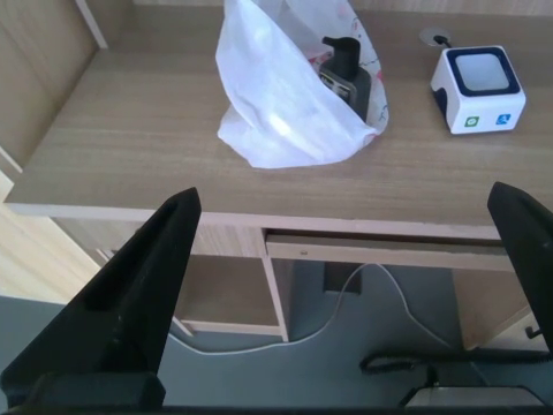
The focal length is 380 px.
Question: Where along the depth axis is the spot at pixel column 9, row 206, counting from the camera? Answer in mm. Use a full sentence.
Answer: From the lens, the spot at pixel column 9, row 206 is about 502 mm away.

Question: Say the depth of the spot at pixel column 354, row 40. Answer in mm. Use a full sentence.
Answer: The estimated depth of the spot at pixel column 354, row 40 from the camera is 426 mm.

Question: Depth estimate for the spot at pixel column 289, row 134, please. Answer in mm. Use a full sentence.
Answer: The camera is separated from the spot at pixel column 289, row 134 by 458 mm.

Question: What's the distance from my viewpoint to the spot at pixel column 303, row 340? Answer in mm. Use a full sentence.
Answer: The distance from the camera to the spot at pixel column 303, row 340 is 1042 mm.

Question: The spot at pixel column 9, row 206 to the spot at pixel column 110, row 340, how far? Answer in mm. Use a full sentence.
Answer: The segment joining the spot at pixel column 9, row 206 and the spot at pixel column 110, row 340 has a length of 520 mm.

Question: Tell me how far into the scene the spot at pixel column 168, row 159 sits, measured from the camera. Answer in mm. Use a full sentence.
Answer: The spot at pixel column 168, row 159 appears at a camera distance of 515 mm.

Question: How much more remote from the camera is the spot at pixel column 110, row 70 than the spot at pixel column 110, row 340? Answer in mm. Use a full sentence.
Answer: Behind the spot at pixel column 110, row 340, at a greater camera distance, sits the spot at pixel column 110, row 70, by 557 mm.

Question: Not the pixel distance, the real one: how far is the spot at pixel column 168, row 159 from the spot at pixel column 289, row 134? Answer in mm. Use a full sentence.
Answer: The spot at pixel column 168, row 159 and the spot at pixel column 289, row 134 sit about 167 mm from each other.

